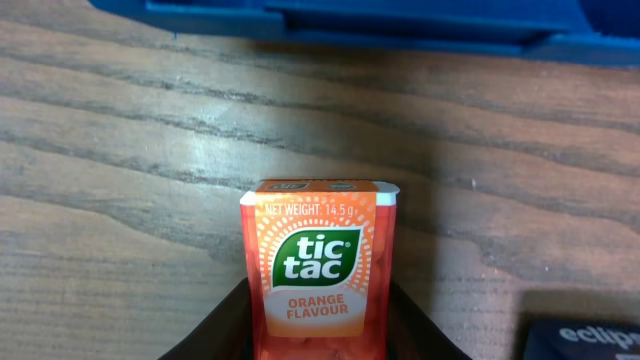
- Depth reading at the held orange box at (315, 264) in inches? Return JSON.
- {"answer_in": 3.0}
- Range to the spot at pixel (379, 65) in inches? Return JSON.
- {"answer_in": 3.5}
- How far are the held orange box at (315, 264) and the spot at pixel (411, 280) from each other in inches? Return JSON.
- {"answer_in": 1.5}
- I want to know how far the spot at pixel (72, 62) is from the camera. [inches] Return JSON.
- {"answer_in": 3.5}
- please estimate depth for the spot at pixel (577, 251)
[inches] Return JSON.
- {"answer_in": 3.8}
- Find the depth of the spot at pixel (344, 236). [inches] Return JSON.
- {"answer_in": 3.0}
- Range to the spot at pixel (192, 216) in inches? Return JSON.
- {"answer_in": 3.8}
